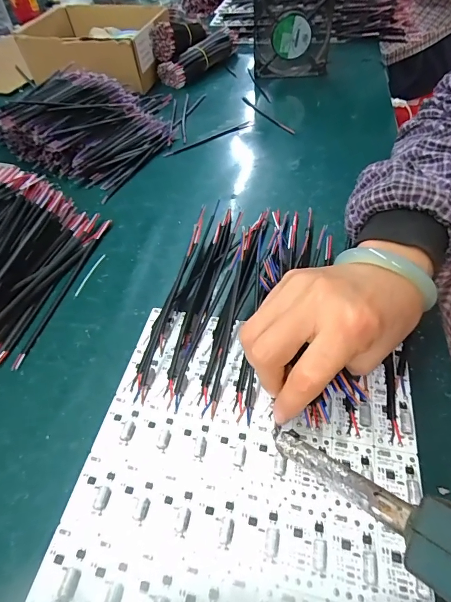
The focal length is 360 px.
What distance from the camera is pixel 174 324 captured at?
306 mm

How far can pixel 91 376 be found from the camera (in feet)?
0.936

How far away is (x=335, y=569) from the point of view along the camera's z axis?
20.4 cm

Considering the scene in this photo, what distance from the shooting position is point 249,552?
0.690 ft

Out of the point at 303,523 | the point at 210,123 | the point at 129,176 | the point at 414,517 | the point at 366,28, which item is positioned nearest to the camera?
the point at 414,517

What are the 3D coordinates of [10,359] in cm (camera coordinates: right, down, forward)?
(-17.5, 4.5, 29.9)

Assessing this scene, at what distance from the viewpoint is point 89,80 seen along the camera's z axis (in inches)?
19.42

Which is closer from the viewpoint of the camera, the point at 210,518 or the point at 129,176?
the point at 210,518

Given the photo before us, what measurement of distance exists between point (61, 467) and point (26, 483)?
0.022 metres

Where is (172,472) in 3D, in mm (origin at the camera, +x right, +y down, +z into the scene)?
(-33, 106, 238)

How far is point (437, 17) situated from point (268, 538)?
1.257 m

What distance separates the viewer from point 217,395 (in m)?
0.266

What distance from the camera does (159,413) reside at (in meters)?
0.261

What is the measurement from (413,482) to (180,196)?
0.346 meters

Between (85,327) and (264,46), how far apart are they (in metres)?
0.700

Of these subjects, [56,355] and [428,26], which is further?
[428,26]

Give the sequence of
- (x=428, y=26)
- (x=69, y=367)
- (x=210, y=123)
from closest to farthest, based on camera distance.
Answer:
(x=69, y=367), (x=210, y=123), (x=428, y=26)

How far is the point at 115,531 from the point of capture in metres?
0.221

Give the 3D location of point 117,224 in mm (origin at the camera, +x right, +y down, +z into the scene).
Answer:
(-119, -86, 394)

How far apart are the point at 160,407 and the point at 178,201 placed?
0.801ft

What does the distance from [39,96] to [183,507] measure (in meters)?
0.506

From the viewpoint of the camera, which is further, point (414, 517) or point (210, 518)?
point (210, 518)

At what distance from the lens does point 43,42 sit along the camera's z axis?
56.4 centimetres
